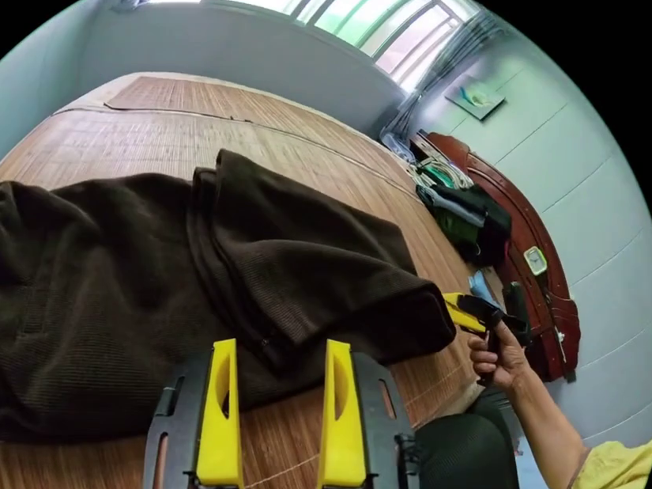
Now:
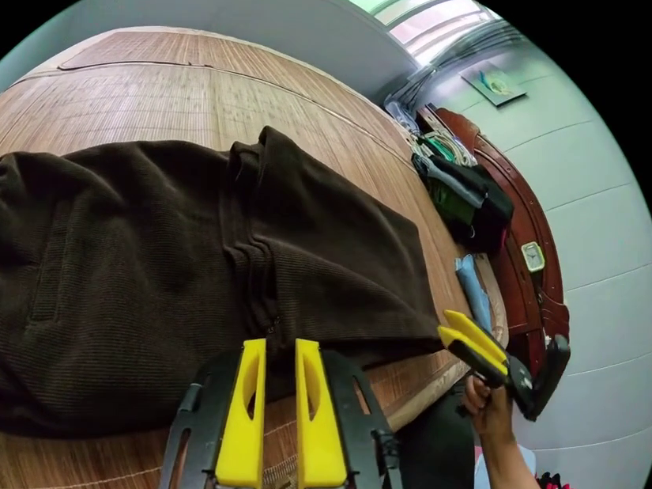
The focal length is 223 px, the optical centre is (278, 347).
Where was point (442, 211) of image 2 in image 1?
[450, 236]
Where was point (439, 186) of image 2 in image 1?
[445, 213]
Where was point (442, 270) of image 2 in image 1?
[460, 290]
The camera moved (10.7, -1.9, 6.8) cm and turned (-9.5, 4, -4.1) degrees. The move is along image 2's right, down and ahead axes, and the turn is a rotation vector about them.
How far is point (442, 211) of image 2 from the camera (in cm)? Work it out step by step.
In image 1: (450, 236)
Lens distortion: too large to triangulate
Depth by eye ≈ 72.7 cm
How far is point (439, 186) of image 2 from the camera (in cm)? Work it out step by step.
In image 1: (445, 213)
Lens distortion: too large to triangulate
Depth by eye ≈ 66.2 cm
